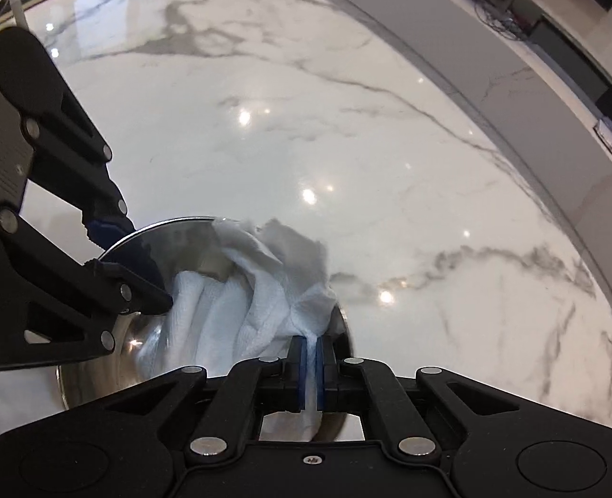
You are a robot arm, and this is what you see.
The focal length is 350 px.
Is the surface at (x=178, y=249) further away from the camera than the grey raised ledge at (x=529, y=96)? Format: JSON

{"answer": false}

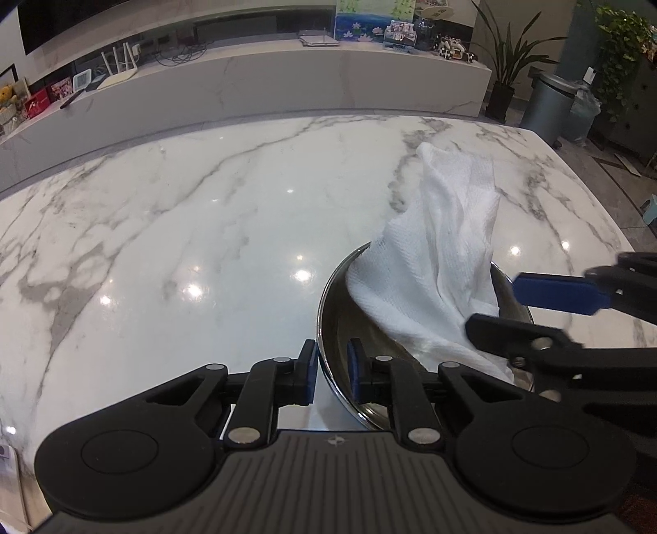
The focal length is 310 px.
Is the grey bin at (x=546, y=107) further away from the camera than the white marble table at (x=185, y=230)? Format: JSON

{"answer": true}

